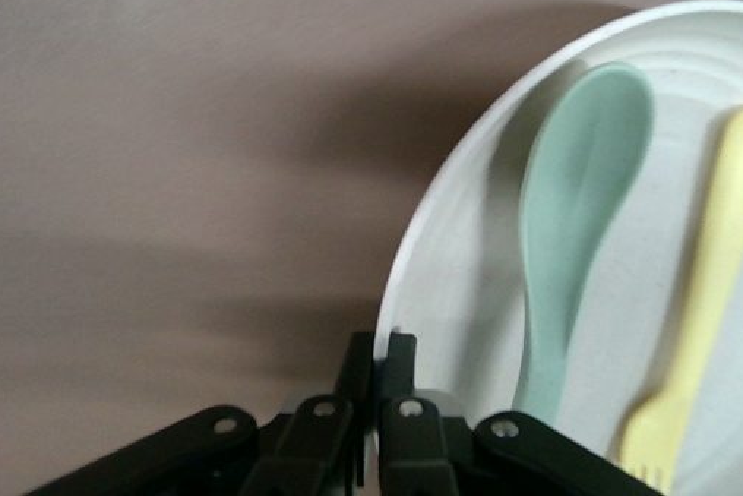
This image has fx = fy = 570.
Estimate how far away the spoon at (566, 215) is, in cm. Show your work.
Physical span ~ 8.4 cm
Opposite edges: (523, 341), (618, 64)
Apparent span = sqrt((618 - 523)**2 + (341 - 64)**2) = 293 px
Depth = focal length * physical span / apparent span = 570 * 8.4 / 293 = 16.3 cm
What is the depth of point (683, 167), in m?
0.180
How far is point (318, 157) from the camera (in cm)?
18.0
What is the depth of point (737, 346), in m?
0.203
